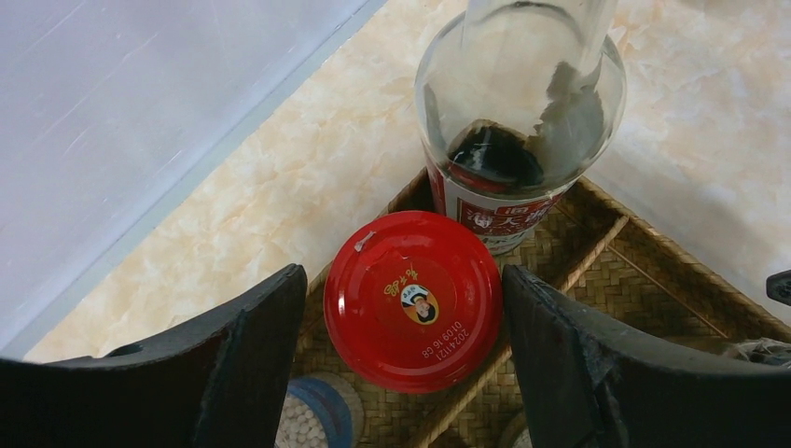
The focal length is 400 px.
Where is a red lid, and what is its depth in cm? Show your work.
Pixel: (413, 294)
Edge pixels: (412, 211), (412, 392)
Size in pixels = 392 − 211 = 181 px
Real size ≈ 6.4 cm
Depth = focal length × real size ÷ size in pixels = 400 × 6.4 ÷ 181 = 14.1 cm
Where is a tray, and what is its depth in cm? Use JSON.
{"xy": [704, 316], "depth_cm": 25.0}
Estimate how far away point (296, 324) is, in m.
0.14
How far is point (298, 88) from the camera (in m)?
0.34
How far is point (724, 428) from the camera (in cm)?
5.1
